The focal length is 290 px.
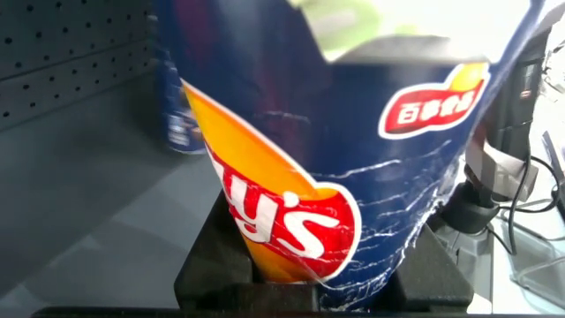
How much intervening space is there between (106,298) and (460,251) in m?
0.49

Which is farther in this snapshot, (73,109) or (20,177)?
(73,109)

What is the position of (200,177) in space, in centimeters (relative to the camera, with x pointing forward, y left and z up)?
(34.4, 9.8, -1.7)

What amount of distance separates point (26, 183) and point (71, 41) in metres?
0.15

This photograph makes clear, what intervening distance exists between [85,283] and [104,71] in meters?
0.25

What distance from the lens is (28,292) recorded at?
0.22m

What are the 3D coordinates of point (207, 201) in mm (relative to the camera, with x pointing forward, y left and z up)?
(326, 85, -44)

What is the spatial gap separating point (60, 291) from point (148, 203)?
101 mm

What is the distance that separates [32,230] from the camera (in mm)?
245

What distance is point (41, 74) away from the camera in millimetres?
295

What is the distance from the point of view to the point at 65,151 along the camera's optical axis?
30.2 cm

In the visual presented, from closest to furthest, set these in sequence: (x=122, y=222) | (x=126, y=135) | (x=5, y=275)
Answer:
1. (x=5, y=275)
2. (x=122, y=222)
3. (x=126, y=135)

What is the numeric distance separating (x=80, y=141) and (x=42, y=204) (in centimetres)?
8.2

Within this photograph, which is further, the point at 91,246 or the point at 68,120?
the point at 68,120

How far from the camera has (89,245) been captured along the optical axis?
25.2cm

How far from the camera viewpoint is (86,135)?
322mm

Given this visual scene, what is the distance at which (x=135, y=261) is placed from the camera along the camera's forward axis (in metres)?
0.26

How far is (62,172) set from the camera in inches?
11.23

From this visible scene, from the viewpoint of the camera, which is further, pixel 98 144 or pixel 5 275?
pixel 98 144

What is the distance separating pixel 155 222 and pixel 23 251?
0.10 meters

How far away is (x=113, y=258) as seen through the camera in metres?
0.25

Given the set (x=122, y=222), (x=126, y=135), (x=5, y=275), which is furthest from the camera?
(x=126, y=135)

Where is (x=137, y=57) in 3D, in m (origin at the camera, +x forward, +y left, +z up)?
(0.393, 0.201, 0.144)
